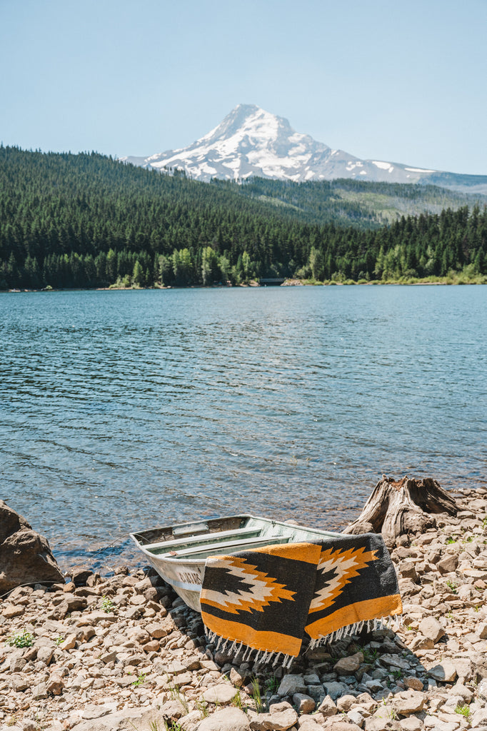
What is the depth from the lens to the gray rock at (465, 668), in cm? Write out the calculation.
Opposite edges: (461, 657), (468, 681)
True span parallel to the image plane ≈ 30.6 cm
Span in pixels = √((468 - 461)² + (681 - 657)²) = 25 px
Focal length ≈ 520 px
Depth = focal length · true span / span in pixels = 520 · 30.6 / 25 = 636.5 cm
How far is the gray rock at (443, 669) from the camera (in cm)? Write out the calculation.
Opposite edges: (427, 672), (456, 672)
True span parallel to the image plane ≈ 36.1 cm
Span in pixels = 456 - 427 = 29 px
Depth = focal length · true span / span in pixels = 520 · 36.1 / 29 = 647.3 cm
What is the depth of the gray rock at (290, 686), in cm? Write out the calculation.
Opposite edges: (277, 689), (306, 689)
True span parallel to the image plane ≈ 35.2 cm
Span in pixels = 306 - 277 = 29 px
Depth = focal length · true span / span in pixels = 520 · 35.2 / 29 = 631.2 cm
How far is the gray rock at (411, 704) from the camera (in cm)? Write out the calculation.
Opposite edges: (393, 702), (424, 702)
True span parallel to the image plane ≈ 34.4 cm
Span in pixels = 424 - 393 = 31 px
Depth = focal length · true span / span in pixels = 520 · 34.4 / 31 = 577.0 cm
